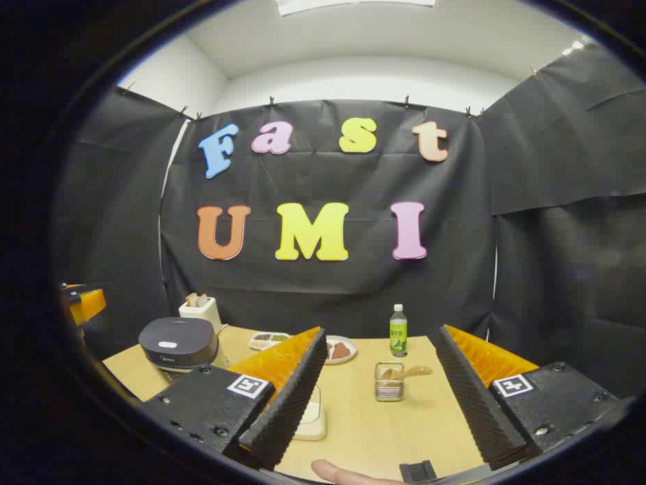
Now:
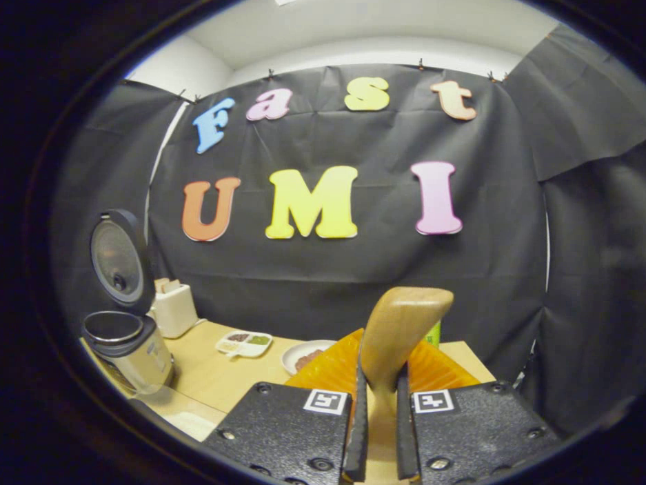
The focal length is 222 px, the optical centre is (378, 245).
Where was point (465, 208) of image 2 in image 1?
[431, 237]
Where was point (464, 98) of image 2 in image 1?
[439, 139]
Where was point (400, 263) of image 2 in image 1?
[380, 280]
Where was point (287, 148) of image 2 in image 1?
[290, 182]
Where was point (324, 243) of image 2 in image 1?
[322, 264]
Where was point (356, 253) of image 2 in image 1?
[347, 272]
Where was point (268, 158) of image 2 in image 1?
[274, 190]
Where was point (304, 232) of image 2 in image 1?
[306, 255]
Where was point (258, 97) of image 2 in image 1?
[262, 128]
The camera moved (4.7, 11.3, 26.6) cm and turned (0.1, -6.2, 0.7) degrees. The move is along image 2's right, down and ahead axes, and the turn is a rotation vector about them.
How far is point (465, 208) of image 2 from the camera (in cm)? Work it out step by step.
In image 1: (431, 237)
Lens distortion: too large to triangulate
Depth by eye ~ 76.0 cm
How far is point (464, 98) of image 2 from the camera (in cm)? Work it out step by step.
In image 1: (439, 139)
Lens distortion: too large to triangulate
Depth by eye ~ 76.4 cm
